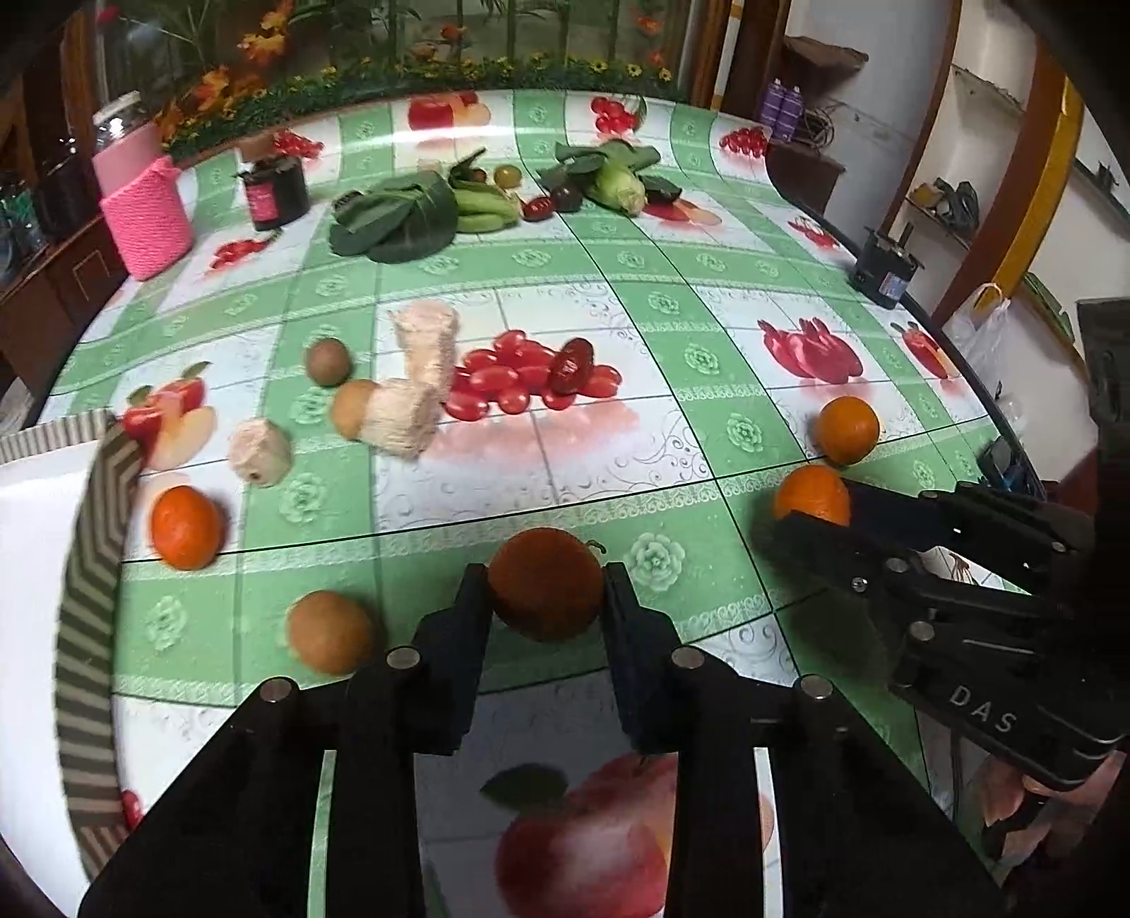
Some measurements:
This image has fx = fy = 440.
The arm must reach the dark reddish-brown round fruit at [547, 581], starting from the orange at [186, 524]; which direction across the image is that, left or right? -> Right.
Pushing it away from the image centre, which direction does the orange at [186, 524] go: right or left? -> Left.
